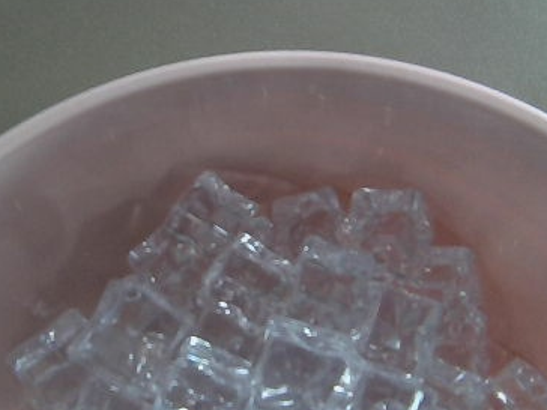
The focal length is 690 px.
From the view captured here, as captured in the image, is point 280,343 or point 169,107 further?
point 280,343

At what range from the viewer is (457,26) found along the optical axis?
242mm

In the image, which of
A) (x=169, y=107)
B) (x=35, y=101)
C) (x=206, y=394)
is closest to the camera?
(x=169, y=107)

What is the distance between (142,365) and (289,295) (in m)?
0.043

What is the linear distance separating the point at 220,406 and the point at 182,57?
0.379 feet

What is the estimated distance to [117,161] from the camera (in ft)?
0.503

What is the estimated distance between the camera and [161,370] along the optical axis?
183 mm

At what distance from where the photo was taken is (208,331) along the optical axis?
186mm

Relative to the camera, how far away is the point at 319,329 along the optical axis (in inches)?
7.23

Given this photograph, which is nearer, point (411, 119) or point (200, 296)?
point (411, 119)

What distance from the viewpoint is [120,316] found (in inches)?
7.35

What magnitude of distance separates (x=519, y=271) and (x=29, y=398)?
132mm

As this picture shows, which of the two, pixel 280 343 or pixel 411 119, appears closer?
pixel 411 119

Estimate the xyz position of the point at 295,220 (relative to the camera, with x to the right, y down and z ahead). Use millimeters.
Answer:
(6, 4, 192)

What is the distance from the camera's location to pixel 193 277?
0.188m

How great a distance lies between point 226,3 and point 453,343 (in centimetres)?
13.0

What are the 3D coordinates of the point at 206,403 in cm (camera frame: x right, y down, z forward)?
(-1.7, 5.1, 18.1)

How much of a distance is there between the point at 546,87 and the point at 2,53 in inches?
7.31

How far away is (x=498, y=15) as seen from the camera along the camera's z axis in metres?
0.243

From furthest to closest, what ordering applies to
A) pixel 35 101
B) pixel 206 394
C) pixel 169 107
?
1. pixel 35 101
2. pixel 206 394
3. pixel 169 107

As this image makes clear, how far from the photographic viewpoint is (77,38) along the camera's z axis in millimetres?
230

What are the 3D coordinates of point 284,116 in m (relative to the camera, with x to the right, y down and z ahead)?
(0.002, -0.020, 0.153)
